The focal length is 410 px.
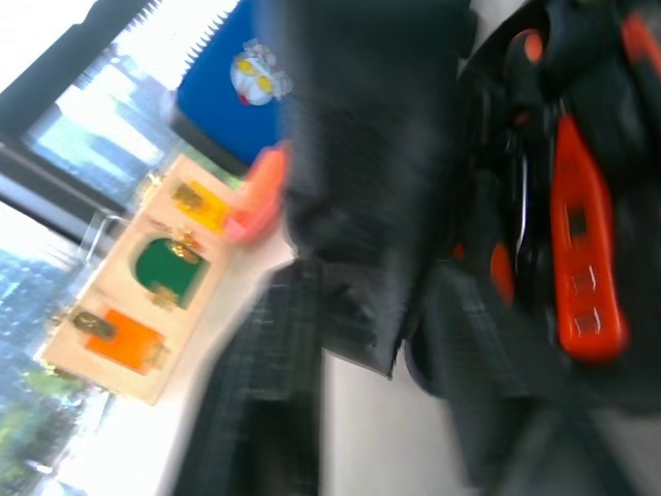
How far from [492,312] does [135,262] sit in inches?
17.99

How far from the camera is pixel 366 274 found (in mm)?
112

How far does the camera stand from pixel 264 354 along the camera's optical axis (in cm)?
6.4

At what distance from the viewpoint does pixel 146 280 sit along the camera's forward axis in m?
0.454

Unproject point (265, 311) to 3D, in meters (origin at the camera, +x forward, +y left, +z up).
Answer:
(0.074, 0.012, -0.011)

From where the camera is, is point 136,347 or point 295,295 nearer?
point 295,295

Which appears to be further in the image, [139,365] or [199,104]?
[199,104]

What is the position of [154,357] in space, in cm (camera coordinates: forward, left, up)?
(43.5, 18.9, -11.6)

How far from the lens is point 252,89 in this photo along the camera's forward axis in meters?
0.560

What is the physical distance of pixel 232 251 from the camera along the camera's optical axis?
1.668ft

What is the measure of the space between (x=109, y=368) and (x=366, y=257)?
402 mm

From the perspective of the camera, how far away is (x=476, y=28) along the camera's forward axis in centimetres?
9.7

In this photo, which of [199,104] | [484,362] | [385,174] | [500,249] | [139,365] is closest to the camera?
[484,362]

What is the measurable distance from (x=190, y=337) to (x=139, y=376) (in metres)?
0.063

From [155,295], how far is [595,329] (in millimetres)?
435

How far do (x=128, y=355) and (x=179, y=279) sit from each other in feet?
0.321

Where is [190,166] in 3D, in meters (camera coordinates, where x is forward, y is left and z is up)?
(0.522, 0.180, 0.106)

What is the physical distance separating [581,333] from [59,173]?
938mm

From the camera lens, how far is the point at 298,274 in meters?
0.096

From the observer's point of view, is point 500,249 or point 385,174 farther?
point 500,249

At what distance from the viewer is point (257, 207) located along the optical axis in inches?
17.65

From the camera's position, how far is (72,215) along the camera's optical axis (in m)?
0.804

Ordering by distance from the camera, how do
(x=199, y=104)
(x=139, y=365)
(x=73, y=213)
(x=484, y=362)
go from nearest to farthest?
(x=484, y=362) → (x=139, y=365) → (x=199, y=104) → (x=73, y=213)
